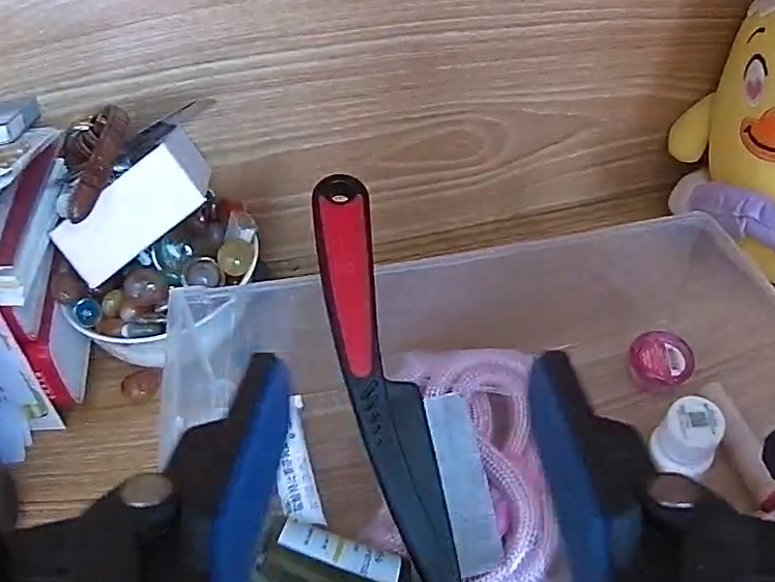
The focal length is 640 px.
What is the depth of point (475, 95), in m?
0.37
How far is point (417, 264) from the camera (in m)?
0.27
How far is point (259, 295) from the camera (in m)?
0.26
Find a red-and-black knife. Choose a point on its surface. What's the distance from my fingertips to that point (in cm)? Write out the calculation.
Where the fingertips would meet: pixel (410, 375), depth ≈ 13.1 cm
Red-and-black knife: pixel (376, 380), depth ≈ 23.2 cm
Ahead = object depth − fingertip depth = 23.2 − 13.1 = 10.1 cm
Right of the fingertips ≈ -1.3 cm
Down from the fingertips ≈ 2.9 cm
Distance = √(ahead² + right² + down²) = √(10.1² + (-1.3)² + 2.9²) = 10.6 cm
